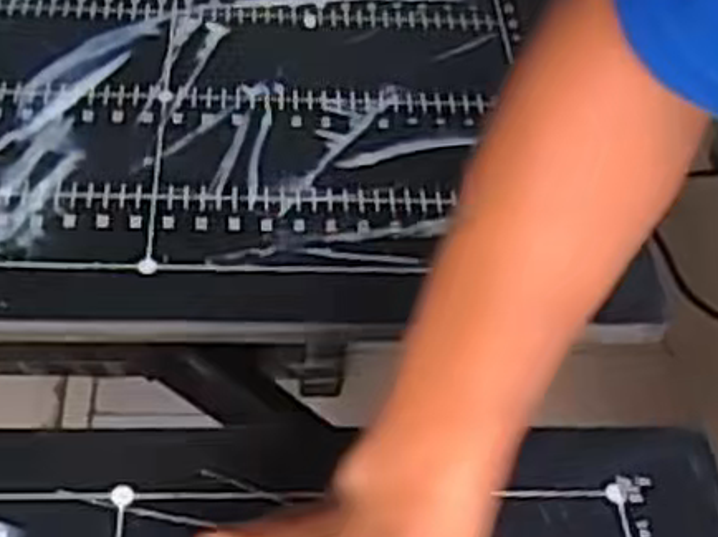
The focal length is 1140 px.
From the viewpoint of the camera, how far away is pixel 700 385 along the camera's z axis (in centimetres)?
187.9

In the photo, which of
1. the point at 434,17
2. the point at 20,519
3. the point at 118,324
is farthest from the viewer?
the point at 434,17

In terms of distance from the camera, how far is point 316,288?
0.69 meters

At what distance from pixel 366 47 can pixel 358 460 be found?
49.3 cm

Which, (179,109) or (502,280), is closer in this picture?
(502,280)

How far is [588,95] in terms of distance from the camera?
43.6cm

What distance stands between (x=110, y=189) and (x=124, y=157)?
32 mm

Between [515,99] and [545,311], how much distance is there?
0.08m

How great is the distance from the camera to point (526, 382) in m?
0.43

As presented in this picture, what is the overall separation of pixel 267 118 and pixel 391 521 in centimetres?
43.2

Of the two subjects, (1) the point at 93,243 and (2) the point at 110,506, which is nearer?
(2) the point at 110,506

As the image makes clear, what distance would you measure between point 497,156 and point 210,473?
0.24 meters

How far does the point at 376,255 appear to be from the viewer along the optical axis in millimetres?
707

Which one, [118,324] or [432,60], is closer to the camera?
[118,324]

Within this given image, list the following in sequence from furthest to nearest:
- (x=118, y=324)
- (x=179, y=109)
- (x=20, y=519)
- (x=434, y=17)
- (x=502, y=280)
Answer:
1. (x=434, y=17)
2. (x=179, y=109)
3. (x=118, y=324)
4. (x=20, y=519)
5. (x=502, y=280)

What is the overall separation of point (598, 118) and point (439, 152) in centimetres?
34.1

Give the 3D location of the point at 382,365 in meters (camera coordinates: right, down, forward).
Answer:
(0.014, 0.057, 0.670)

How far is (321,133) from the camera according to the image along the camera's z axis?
78.3 centimetres

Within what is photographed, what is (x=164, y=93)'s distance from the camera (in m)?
0.80

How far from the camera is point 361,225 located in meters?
0.72

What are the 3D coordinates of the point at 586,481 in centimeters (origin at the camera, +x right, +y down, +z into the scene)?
(11.8, 11.0, 59.9)

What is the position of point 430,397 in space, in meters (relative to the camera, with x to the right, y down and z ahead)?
(0.027, 0.048, 0.426)

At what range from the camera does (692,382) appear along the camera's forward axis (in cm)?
187.6
